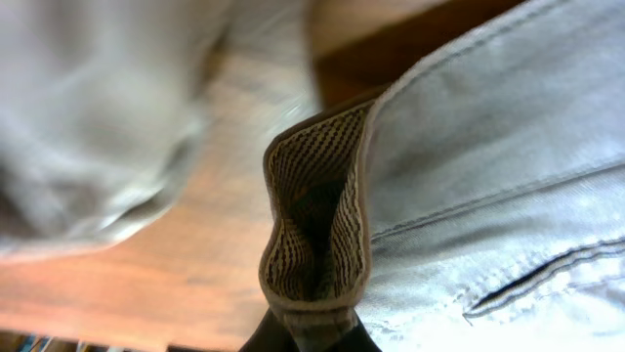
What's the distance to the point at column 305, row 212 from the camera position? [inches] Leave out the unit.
4
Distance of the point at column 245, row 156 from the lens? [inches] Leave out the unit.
5
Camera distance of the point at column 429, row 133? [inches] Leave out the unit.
4
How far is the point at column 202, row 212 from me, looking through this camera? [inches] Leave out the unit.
6
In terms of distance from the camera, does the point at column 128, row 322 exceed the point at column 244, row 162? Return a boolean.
true
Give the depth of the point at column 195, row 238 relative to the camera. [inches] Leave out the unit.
7
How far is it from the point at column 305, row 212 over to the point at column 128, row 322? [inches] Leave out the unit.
13
